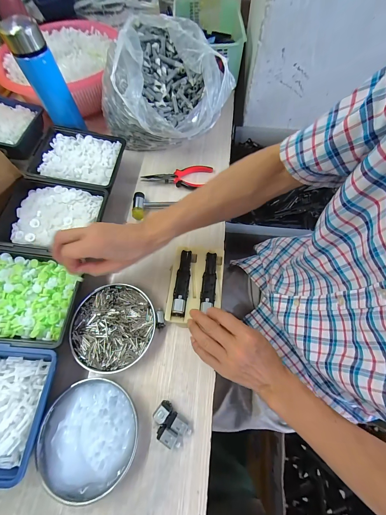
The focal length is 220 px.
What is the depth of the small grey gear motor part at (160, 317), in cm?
36.5
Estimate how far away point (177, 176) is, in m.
0.491
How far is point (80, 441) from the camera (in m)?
0.290
